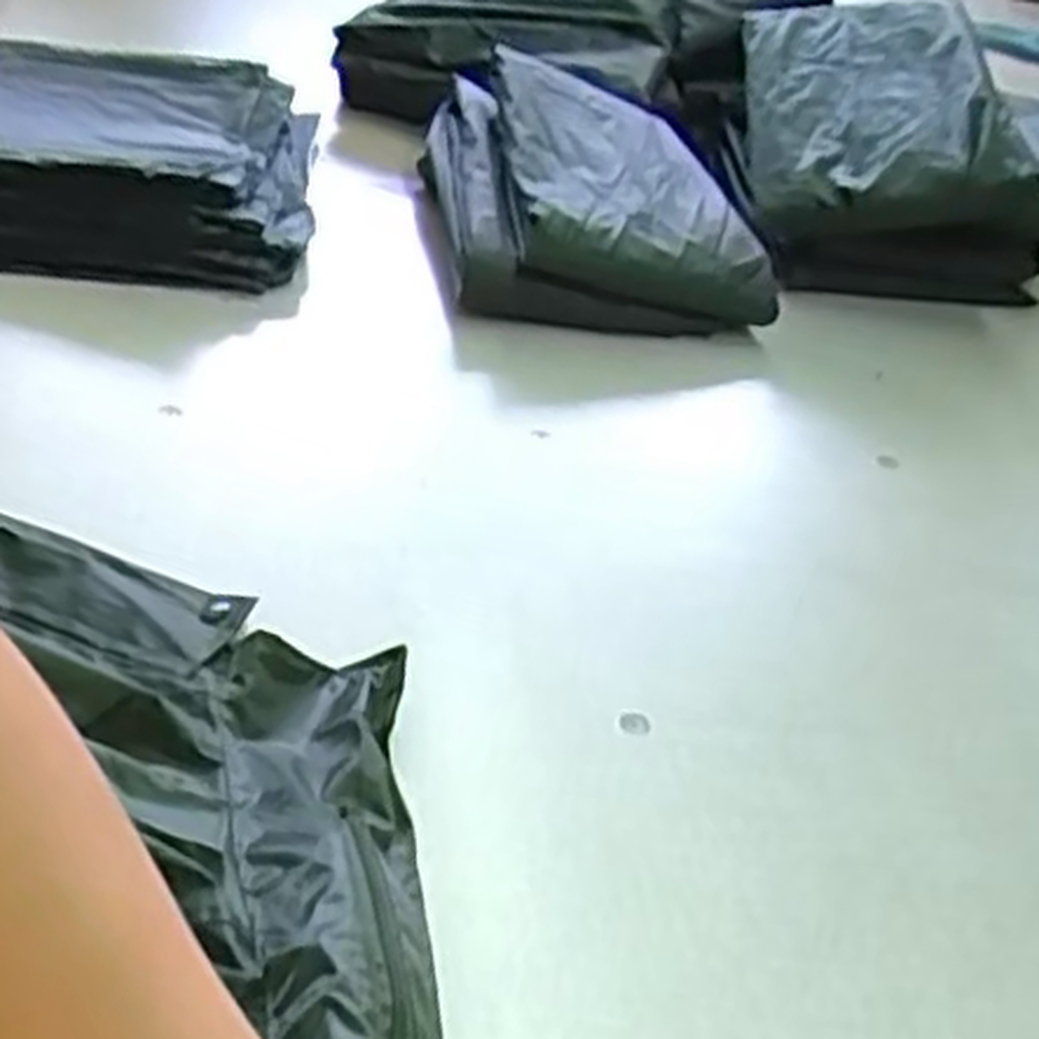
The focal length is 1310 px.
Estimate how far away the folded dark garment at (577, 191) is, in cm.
99.5
